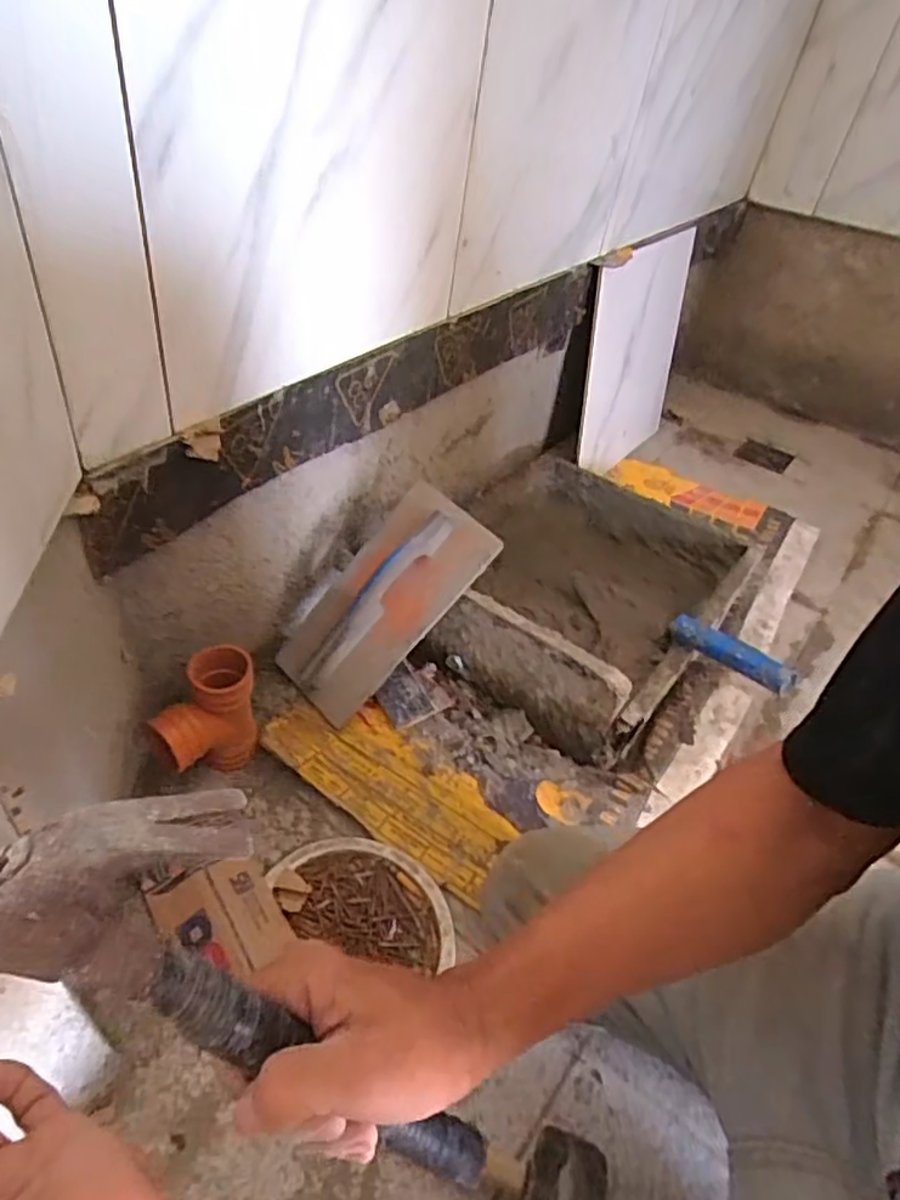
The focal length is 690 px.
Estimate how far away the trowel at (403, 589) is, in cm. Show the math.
Endpoints: (465, 510), (302, 693)
Real span ~ 29.8 cm
Span in pixels = sqrt((465 - 302)**2 + (693 - 510)**2) = 245 px
Distance from the camera = focal length * real span / span in pixels = 690 * 29.8 / 245 = 83.9 cm
